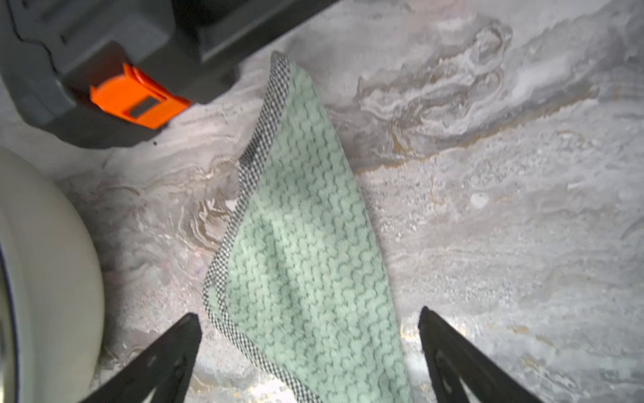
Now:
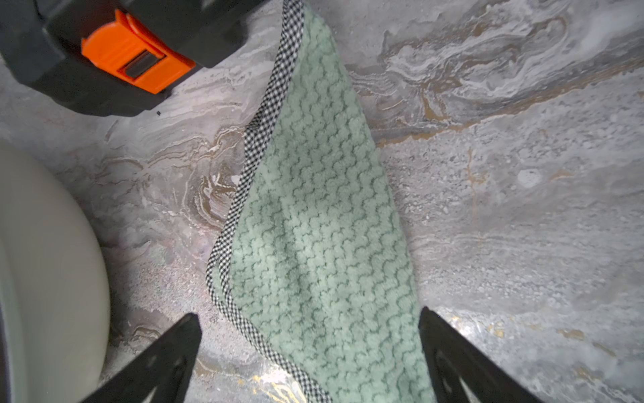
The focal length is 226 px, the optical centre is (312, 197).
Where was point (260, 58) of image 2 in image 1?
[250, 96]
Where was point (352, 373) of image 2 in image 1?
[338, 376]
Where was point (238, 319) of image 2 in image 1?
[235, 334]
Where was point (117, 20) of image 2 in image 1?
[125, 73]
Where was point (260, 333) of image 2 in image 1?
[255, 346]
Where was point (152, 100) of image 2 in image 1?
[150, 133]
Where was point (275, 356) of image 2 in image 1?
[269, 366]
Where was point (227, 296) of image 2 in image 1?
[224, 313]
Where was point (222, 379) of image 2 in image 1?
[219, 393]
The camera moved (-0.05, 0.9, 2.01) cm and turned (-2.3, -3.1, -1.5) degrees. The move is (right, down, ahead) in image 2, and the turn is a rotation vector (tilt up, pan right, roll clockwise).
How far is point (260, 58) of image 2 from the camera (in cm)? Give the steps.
In image 1: (250, 96)
Lens distortion: small, but non-square pixels can throw off triangulation
Depth ≈ 16.9 cm
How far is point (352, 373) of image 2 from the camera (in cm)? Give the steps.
In image 1: (338, 376)
Lens distortion: small, but non-square pixels can throw off triangulation
Depth ≈ 14.8 cm
